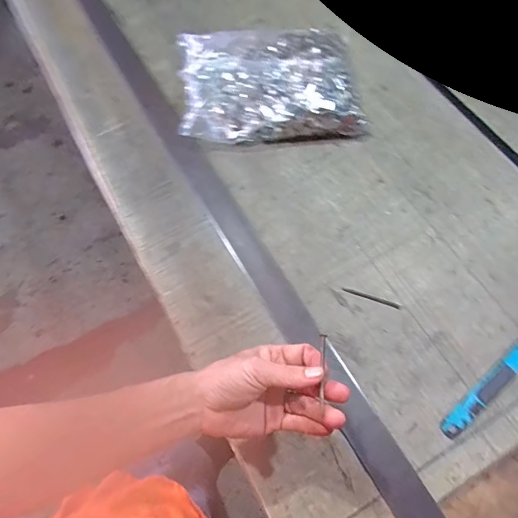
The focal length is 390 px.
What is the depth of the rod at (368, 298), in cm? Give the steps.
Edges: (341, 287), (401, 307)
Real size ~ 8.6 cm
Apparent size = sqrt((401 - 341)**2 + (307 - 287)**2) = 63 px
Depth = focal length * real size / apparent size = 390 * 8.6 / 63 = 53.2 cm
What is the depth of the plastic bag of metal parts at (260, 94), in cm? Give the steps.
Edges: (179, 127), (365, 116)
Real size ~ 30.2 cm
Apparent size = sqrt((365 - 179)**2 + (127 - 116)**2) = 186 px
Depth = focal length * real size / apparent size = 390 * 30.2 / 186 = 63.3 cm
